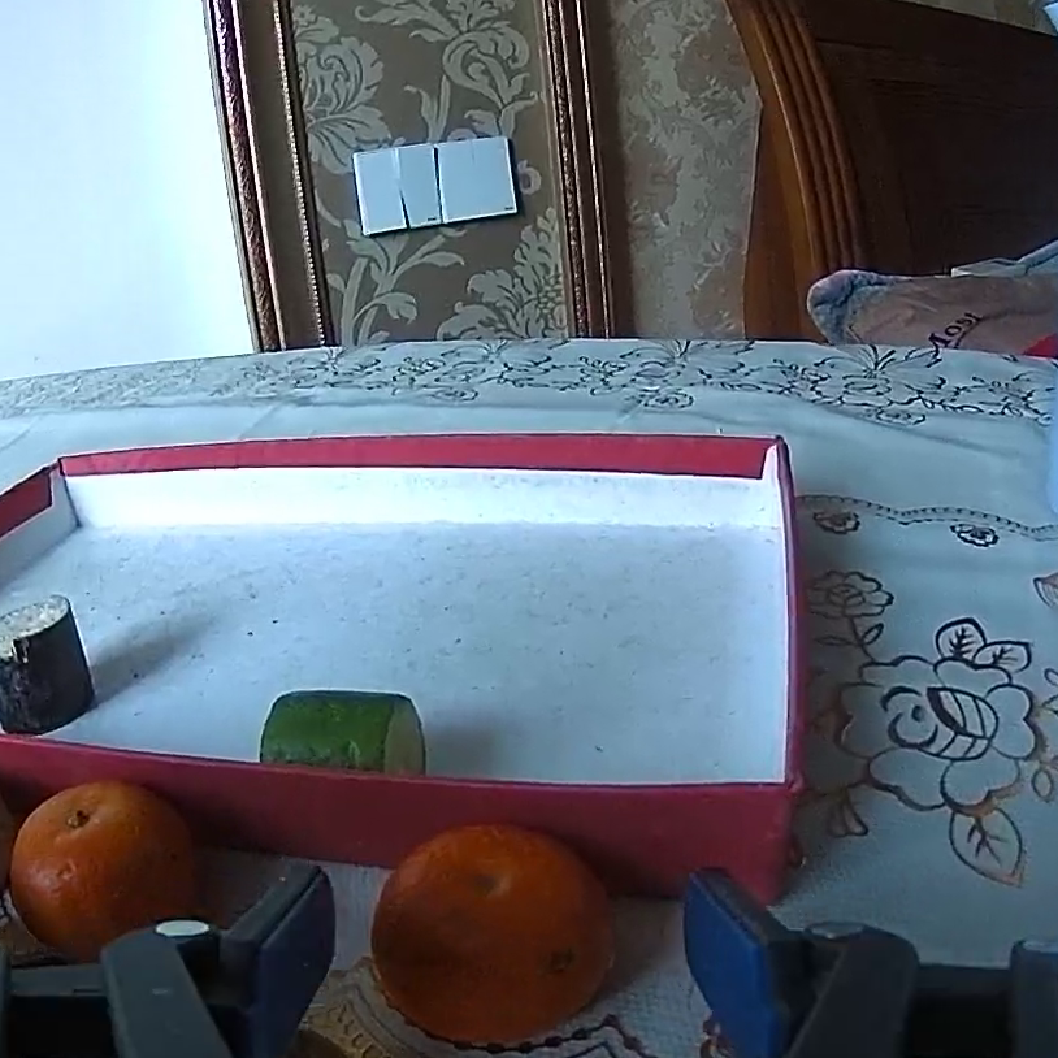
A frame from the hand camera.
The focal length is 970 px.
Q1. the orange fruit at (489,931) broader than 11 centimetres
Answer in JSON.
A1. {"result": false}

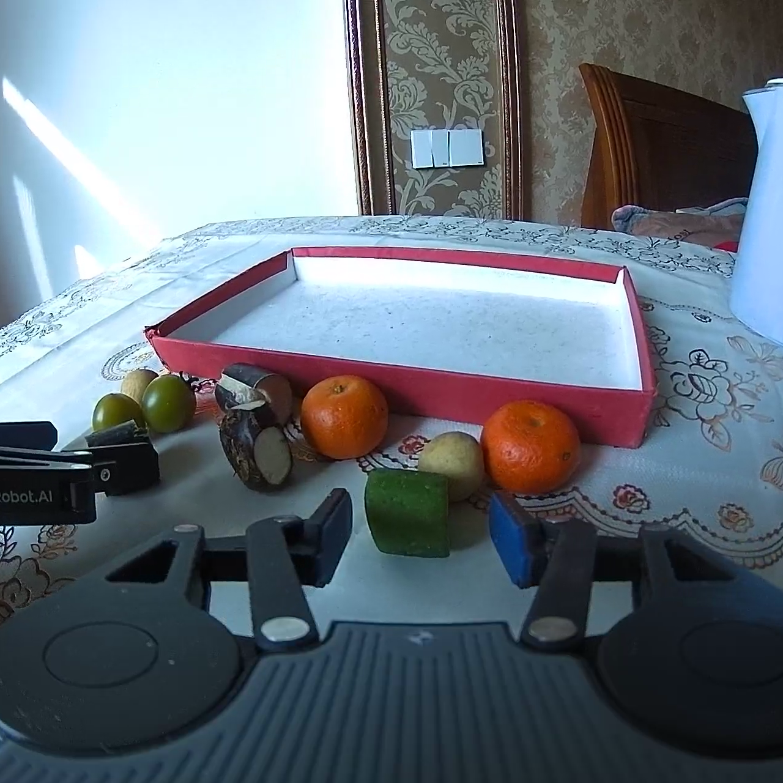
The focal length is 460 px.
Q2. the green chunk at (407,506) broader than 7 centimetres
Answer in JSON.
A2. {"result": false}

